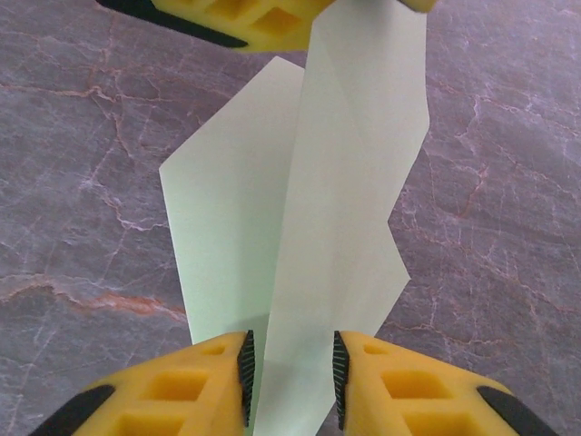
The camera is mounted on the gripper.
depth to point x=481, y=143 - 19.1cm.
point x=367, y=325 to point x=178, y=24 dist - 11.0cm.
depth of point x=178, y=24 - 7.7cm.
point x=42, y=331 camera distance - 11.2cm.
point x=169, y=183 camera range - 14.7cm.
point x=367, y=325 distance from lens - 12.9cm.
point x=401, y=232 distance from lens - 15.3cm.
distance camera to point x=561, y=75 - 23.9cm.
